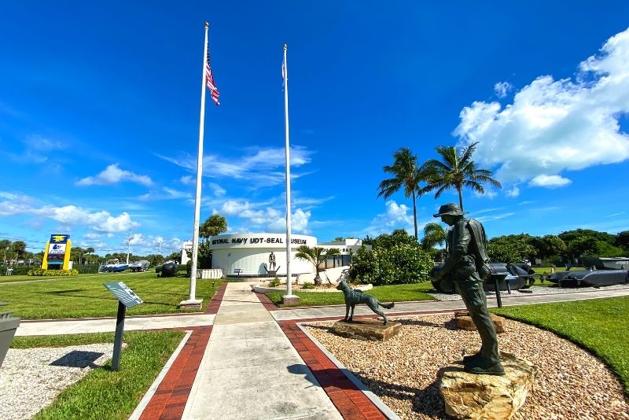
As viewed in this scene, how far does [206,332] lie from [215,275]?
71.7ft

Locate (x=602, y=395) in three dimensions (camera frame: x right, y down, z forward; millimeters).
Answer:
(3624, 2329, 4000)

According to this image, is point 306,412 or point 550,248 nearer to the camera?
point 306,412

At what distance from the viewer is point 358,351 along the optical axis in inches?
235

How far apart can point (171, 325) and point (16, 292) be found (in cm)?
1475

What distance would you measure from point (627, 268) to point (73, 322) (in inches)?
1088

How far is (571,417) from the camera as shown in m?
3.49

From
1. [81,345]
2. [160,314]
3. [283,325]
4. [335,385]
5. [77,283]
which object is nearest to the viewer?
[335,385]

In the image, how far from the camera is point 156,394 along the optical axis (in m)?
4.24

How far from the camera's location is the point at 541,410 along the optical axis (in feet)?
11.9

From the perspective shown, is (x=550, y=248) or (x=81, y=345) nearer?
(x=81, y=345)

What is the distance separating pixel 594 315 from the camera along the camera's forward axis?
8.95 m

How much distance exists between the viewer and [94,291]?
18156 mm

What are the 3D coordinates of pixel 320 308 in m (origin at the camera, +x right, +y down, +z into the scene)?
(0.21, 3.58, 11.55)

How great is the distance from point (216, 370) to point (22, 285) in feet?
82.9

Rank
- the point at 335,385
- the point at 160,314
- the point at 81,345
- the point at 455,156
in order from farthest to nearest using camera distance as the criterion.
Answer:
the point at 455,156 → the point at 160,314 → the point at 81,345 → the point at 335,385

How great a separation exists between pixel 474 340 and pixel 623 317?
5336mm

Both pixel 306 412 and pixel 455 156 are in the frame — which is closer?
pixel 306 412

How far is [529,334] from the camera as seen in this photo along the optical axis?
6965mm

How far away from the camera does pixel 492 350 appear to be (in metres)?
3.60

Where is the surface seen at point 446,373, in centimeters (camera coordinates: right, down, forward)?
(154, 189, 369)

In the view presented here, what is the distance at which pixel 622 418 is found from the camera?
3.44m

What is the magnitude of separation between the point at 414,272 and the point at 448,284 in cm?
1811
